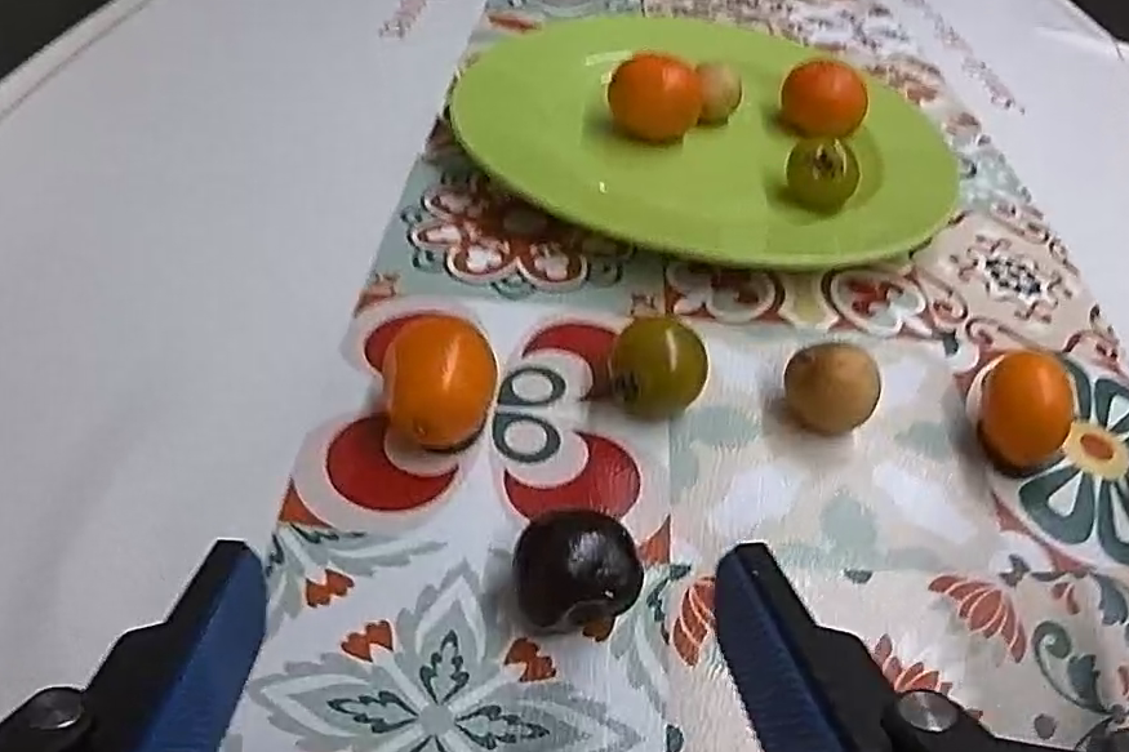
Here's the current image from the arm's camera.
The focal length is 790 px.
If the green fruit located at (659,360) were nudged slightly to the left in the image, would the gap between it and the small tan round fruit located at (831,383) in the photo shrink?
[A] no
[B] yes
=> [A]
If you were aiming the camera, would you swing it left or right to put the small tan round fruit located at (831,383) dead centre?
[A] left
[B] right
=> [B]
